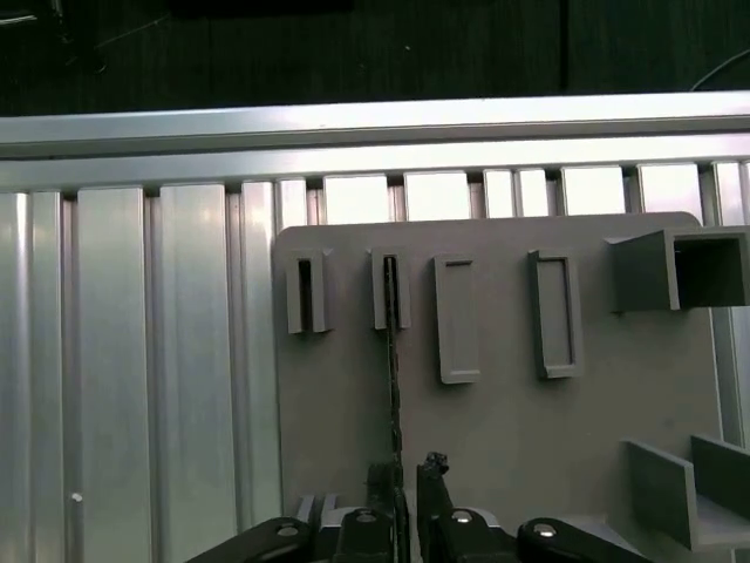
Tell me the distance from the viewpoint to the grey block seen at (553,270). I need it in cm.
21.2 cm
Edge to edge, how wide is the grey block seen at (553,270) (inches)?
0.8 in
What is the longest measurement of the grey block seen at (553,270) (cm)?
5.7 cm
